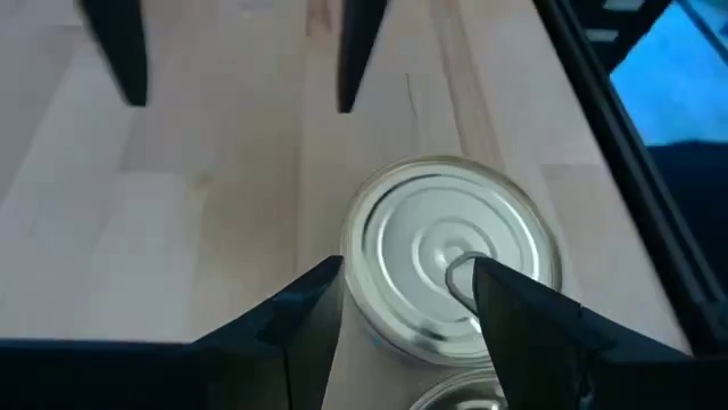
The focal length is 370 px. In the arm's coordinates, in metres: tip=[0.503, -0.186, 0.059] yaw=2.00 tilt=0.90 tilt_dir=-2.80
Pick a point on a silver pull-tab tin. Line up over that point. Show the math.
Silver pull-tab tin: pixel (448, 268)
Where the gripper would land: (389, 296)
Offset right in the image ≈ 0.022 m
Offset up in the image ≈ 0.013 m
Image right, in the arm's axes = (cos(yaw), sin(yaw)) = (cos(2.00), sin(2.00)) = (-0.416, 0.909)
Image up, in the arm's axes = (-sin(yaw), cos(yaw)) = (-0.909, -0.416)
Move = offset right · image right + offset up · image up = 0.022 · (-0.416, 0.909) + 0.013 · (-0.909, -0.416) = (-0.021, 0.015) m
New position = tip + move = (0.503, -0.186) + (-0.021, 0.015) = (0.482, -0.171) m
Distance to move = √((-0.021)² + 0.015²) = 0.026 m
Already lined up (within 0.02 m)? 0.026 ≥ 0.02, so no
